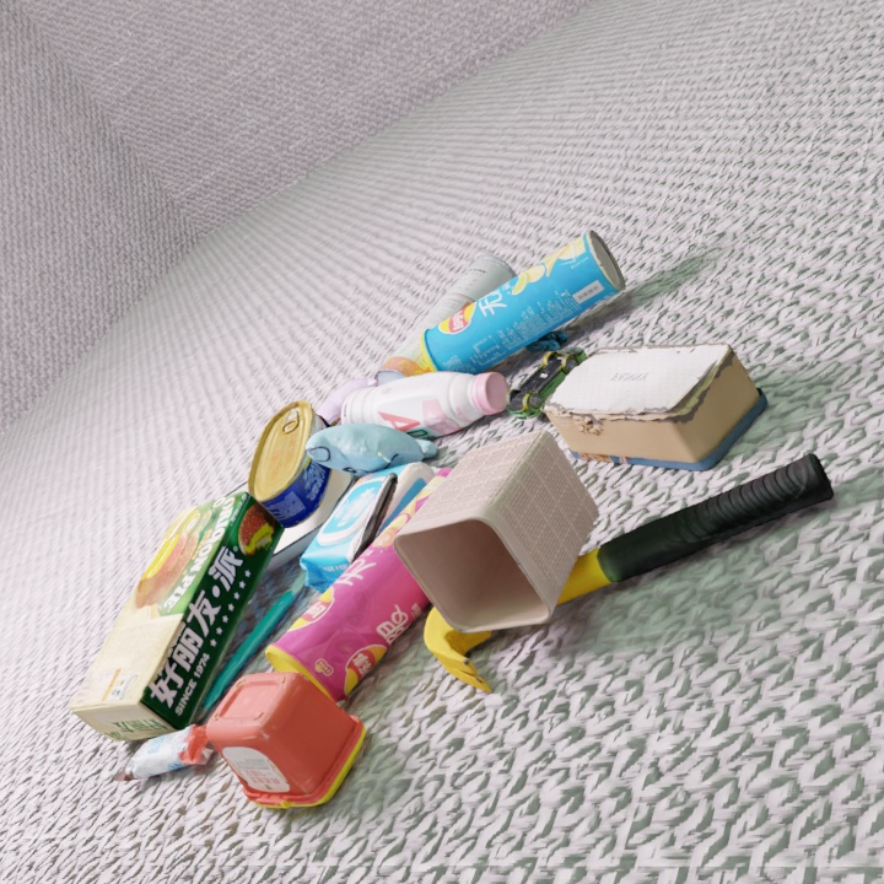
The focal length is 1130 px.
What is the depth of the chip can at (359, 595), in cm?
89.3
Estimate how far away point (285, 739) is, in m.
0.761
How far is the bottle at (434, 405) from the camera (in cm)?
116.8
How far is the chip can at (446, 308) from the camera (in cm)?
129.2
